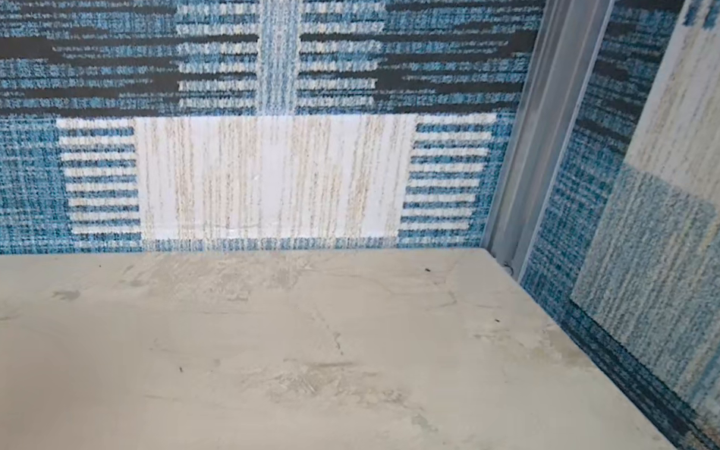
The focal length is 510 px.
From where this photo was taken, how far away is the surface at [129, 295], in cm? 37 cm
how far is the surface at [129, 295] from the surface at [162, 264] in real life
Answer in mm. 56 mm
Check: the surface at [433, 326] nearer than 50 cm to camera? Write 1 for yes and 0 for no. 1
